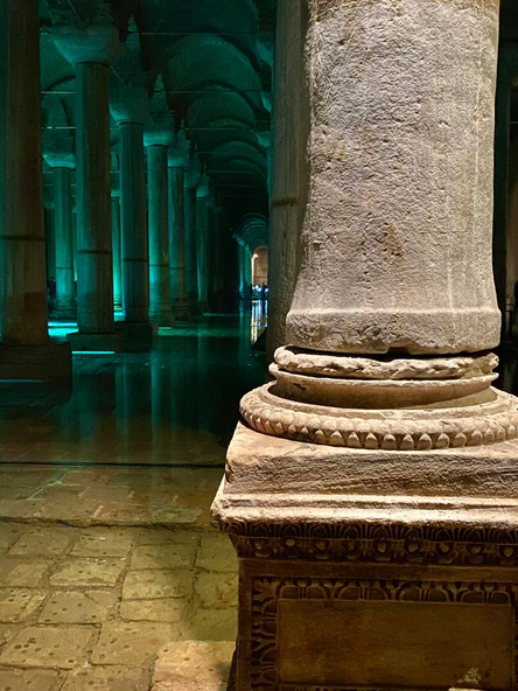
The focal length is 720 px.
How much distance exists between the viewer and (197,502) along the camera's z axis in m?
4.51

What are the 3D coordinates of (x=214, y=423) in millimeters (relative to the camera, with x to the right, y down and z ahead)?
(-433, 749, 6947)

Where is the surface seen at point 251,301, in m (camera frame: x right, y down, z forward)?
(-0.49, -2.77, 46.19)

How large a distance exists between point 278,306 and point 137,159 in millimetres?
11091

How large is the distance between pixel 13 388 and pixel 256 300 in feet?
132

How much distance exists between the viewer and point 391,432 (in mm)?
1711

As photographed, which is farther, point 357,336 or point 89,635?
point 89,635

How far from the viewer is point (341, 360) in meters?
1.86

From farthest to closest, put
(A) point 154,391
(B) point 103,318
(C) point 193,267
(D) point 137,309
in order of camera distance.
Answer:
(C) point 193,267
(D) point 137,309
(B) point 103,318
(A) point 154,391

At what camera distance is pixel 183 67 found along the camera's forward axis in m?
19.8

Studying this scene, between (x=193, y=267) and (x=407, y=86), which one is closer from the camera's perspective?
(x=407, y=86)

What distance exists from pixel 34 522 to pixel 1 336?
6051mm

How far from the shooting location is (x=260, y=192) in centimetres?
3975

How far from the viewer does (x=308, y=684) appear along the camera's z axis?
175 cm

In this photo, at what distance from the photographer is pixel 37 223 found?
378 inches

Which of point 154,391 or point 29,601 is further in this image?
point 154,391

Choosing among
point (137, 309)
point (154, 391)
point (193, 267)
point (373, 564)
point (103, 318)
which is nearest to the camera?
point (373, 564)

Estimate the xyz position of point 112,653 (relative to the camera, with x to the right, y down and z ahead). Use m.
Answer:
(-0.57, 1.19, 2.76)

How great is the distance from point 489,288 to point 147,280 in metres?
14.0

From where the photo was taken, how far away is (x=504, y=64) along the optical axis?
43.2ft

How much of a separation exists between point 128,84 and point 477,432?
15.3 metres

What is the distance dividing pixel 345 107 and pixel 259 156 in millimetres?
29507

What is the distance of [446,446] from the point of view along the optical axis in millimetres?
1718
